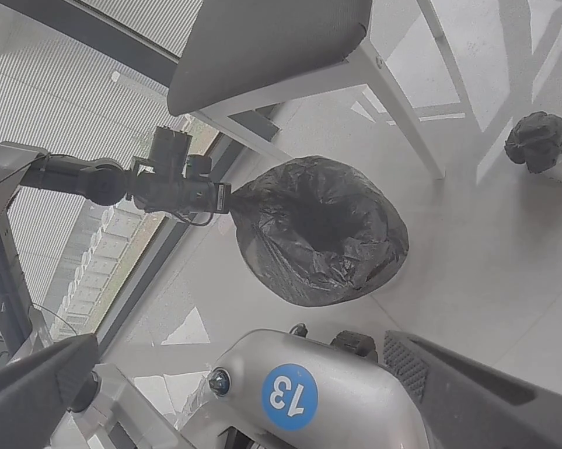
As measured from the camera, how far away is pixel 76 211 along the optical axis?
2.901 feet

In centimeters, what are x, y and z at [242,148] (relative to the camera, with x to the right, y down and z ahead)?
(-12.8, -25.4, 98.5)

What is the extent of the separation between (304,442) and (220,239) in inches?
26.95

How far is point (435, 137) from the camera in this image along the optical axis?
0.607 meters

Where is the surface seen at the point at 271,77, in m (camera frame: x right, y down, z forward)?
(-0.008, -0.170, 0.324)

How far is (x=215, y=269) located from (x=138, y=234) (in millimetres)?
377

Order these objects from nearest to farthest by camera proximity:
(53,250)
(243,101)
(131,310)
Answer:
(243,101)
(53,250)
(131,310)

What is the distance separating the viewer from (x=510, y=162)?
502mm

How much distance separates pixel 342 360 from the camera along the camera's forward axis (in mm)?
429

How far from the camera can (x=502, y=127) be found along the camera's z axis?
0.518 metres

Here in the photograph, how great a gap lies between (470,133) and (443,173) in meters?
0.107

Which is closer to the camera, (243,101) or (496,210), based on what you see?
(243,101)

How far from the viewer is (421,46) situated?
0.650m

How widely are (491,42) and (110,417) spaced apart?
3.556 feet

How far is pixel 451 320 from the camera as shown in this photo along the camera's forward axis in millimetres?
522

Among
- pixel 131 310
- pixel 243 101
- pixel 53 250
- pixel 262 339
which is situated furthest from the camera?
pixel 131 310

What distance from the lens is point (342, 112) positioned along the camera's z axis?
0.772 meters

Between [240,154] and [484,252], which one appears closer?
[484,252]

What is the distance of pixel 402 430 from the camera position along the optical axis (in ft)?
1.153

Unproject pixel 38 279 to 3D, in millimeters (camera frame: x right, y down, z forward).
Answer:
(-934, 243, 942)

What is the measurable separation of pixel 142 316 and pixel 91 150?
0.725 metres

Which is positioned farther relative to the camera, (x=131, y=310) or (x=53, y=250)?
(x=131, y=310)

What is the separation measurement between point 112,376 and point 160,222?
2.370 ft
